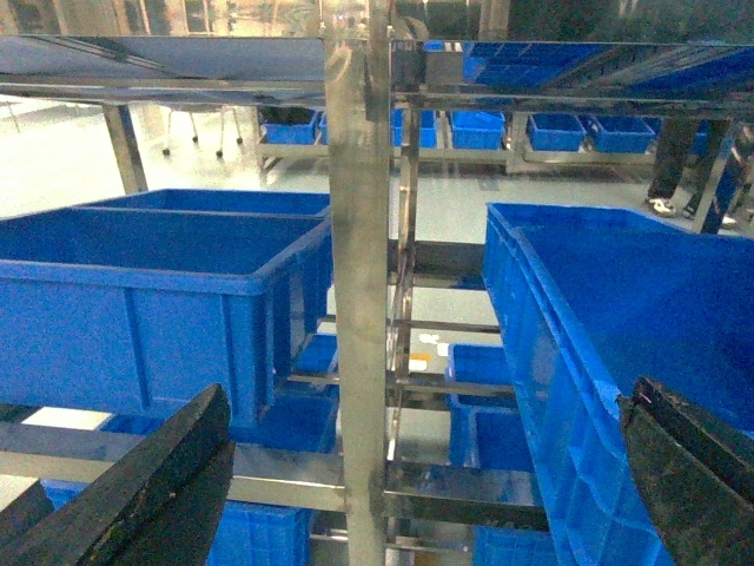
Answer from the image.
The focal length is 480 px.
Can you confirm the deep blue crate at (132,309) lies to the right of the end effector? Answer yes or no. No.
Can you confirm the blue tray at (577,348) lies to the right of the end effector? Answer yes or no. Yes.
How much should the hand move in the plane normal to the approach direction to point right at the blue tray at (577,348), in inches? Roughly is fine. 5 right, then 6 down
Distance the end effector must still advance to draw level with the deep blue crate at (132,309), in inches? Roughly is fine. 13
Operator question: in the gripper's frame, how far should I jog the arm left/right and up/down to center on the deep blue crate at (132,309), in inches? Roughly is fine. 10 left, then 7 down
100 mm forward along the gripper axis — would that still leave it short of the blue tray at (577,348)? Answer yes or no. Yes.
